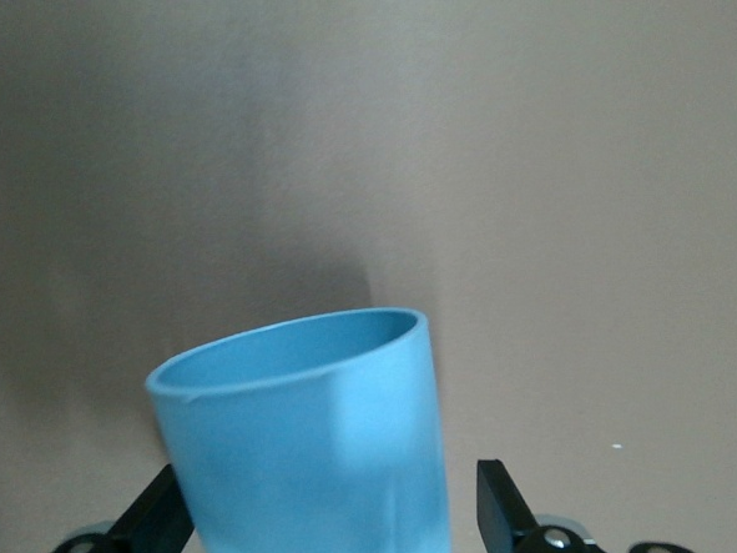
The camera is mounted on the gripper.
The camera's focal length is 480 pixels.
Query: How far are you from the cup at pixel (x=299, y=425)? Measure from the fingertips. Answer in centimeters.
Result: 6 cm
